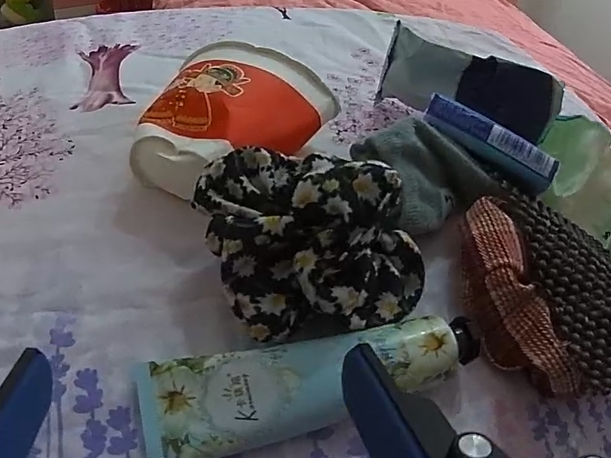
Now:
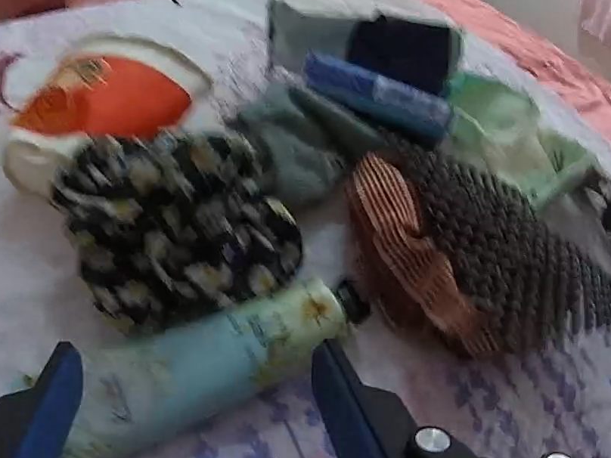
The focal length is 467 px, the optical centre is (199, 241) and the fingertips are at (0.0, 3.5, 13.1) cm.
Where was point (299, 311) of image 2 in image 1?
[421, 342]
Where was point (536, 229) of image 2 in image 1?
out of view
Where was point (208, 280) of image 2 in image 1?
[349, 301]
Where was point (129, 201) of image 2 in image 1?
[284, 216]
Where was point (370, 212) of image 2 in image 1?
[483, 253]
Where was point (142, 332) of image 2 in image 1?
[274, 339]
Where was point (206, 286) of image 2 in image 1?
[347, 306]
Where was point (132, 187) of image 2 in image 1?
[289, 203]
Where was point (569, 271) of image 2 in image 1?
out of view
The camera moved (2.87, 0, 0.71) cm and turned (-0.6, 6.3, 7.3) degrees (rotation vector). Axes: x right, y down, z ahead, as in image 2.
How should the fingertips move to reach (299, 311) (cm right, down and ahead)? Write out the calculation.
Same point in image 1: (421, 342)
Lens distortion: too large to triangulate
Depth by eye ~ 13.3 cm
Right of the camera = (x - centre x) * depth / focal length = (299 - 199) * 13.3 / 467 = 2.8 cm
Down from the camera = (y - centre y) * depth / focal length = (311 - 241) * 13.3 / 467 = 2.0 cm
Offset = (right, down, depth) - fingertips = (2.8, 2.0, 13.3) - (0.0, 3.5, 13.1) = (2.8, -1.5, 0.2) cm
Between the fingers? maybe
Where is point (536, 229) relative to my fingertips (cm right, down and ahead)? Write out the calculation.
Same point in image 1: out of view, so can't triangulate
Depth by eye ~ 14.1 cm
Right of the camera ~ 12.6 cm
Down from the camera ~ -0.4 cm
Offset = (right, down, depth) - fingertips = (12.6, -0.4, 14.1) - (0.0, 3.5, 13.1) = (12.6, -3.9, 1.0) cm
Between the fingers? no
